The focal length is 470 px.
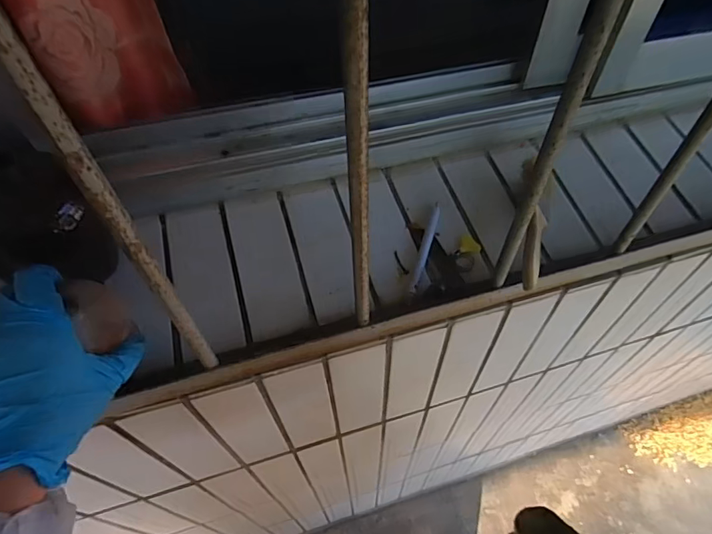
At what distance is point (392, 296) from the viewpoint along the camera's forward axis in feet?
1.581

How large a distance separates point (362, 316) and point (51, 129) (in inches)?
10.49

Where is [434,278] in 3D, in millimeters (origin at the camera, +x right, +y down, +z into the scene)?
(83, 13, 491)

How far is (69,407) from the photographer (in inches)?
11.92

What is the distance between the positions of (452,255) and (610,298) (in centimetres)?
21.1

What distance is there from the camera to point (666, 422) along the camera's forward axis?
1509 mm

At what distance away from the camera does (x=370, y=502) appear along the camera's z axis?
3.975 feet

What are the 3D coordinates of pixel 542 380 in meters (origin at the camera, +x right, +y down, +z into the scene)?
(0.316, 0.193, 0.767)

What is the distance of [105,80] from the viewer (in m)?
0.569

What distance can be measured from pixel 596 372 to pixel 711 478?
107.1 centimetres

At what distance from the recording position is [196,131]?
578 millimetres

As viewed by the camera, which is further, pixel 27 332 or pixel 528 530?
pixel 528 530

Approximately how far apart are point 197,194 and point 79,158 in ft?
1.038

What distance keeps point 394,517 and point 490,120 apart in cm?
115.9

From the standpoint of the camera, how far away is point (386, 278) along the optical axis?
496 millimetres

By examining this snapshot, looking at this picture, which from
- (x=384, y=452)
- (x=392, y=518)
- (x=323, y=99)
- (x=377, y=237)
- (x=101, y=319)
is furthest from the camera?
(x=392, y=518)

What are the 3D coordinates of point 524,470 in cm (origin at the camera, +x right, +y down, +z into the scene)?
(53.8, 65.1, 142.7)

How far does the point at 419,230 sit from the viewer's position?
1.722ft

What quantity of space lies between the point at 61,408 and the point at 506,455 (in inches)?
50.55

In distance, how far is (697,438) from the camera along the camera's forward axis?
1504mm

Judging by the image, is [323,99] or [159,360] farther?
[323,99]

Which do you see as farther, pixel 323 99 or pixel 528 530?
pixel 323 99

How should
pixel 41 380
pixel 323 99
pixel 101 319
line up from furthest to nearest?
1. pixel 323 99
2. pixel 101 319
3. pixel 41 380
